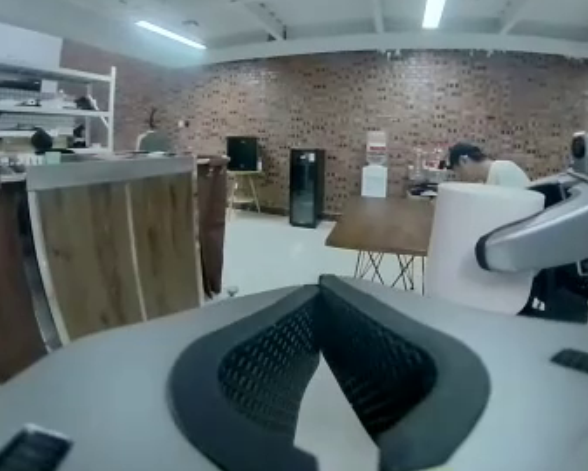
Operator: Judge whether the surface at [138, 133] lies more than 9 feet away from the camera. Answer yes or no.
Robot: yes
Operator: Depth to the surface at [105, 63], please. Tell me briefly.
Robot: That's 15 feet.
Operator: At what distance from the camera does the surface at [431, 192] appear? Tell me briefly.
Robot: Somewhere near 9 feet.
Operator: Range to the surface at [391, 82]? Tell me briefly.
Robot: That's 9 feet.
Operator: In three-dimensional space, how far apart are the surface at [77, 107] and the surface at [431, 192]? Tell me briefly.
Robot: It comes to 14 feet.
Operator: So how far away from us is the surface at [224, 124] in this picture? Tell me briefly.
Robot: Around 13 feet.
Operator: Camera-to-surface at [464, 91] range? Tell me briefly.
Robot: The camera is 8 feet from the surface at [464, 91].
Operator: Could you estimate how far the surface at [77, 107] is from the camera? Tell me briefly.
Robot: Roughly 8 feet.
